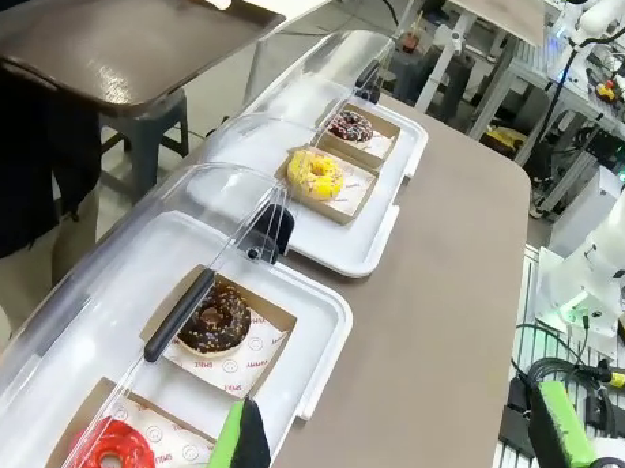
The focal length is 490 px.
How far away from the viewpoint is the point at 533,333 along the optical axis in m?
0.92

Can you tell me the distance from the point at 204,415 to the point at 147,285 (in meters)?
0.18

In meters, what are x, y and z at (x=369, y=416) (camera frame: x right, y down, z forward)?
(0.067, 0.220, 0.563)

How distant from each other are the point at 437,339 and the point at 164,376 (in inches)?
14.74

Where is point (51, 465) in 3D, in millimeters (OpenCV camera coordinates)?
(-267, 226, 408)

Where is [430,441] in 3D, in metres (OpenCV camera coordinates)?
(0.144, 0.257, 0.560)

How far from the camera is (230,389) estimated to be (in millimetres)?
531

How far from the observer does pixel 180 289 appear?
0.58 meters

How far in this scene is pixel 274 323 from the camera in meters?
0.59

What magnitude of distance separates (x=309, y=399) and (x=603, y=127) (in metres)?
2.08

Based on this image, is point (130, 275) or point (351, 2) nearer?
point (130, 275)

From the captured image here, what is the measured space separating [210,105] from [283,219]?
188.6cm

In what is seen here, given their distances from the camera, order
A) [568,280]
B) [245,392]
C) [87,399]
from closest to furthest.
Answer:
[87,399] < [245,392] < [568,280]

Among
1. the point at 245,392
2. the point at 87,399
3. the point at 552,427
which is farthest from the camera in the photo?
the point at 245,392

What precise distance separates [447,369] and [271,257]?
0.28m

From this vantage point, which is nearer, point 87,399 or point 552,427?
point 552,427

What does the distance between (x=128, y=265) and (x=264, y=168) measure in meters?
0.22

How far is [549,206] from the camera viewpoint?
2.45 meters

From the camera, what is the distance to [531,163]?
249.3 centimetres

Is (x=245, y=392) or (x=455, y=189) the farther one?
(x=455, y=189)

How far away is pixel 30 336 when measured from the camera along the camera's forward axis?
474 millimetres

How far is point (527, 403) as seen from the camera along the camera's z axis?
31.08 inches

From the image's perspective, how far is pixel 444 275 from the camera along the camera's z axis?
0.76 metres
